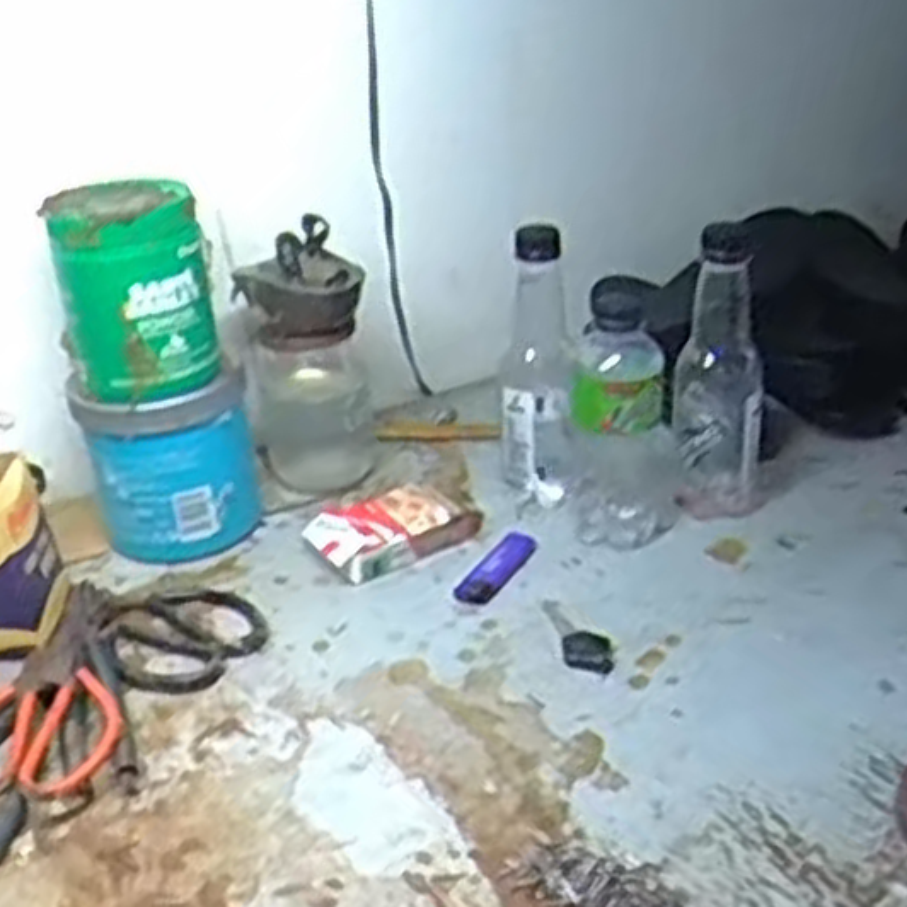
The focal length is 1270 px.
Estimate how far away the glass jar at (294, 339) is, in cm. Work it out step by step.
Edge pixels: (304, 214), (332, 496)
Real size ≈ 21.2 cm
Size in pixels = √((332 - 304)² + (496 - 214)²) = 283 px
Distance = focal length · real size / size in pixels = 1270 · 21.2 / 283 = 95.1 cm
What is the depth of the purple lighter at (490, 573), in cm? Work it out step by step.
Edge pixels: (530, 536), (462, 604)
Real size ≈ 6.4 cm
Size in pixels = √((530 - 462)² + (604 - 536)²) = 96 px
Distance = focal length · real size / size in pixels = 1270 · 6.4 / 96 = 84.7 cm
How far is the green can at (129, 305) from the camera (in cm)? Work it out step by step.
Edge pixels: (112, 180), (159, 400)
Real size ≈ 15.0 cm
Size in pixels = √((159 - 112)² + (400 - 180)²) = 225 px
Distance = focal length · real size / size in pixels = 1270 · 15.0 / 225 = 84.7 cm
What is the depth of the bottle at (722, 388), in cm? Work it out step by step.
Edge pixels: (718, 222), (716, 517)
Real size ≈ 19.7 cm
Size in pixels = √((718 - 716)² + (517 - 222)²) = 295 px
Distance = focal length · real size / size in pixels = 1270 · 19.7 / 295 = 84.8 cm
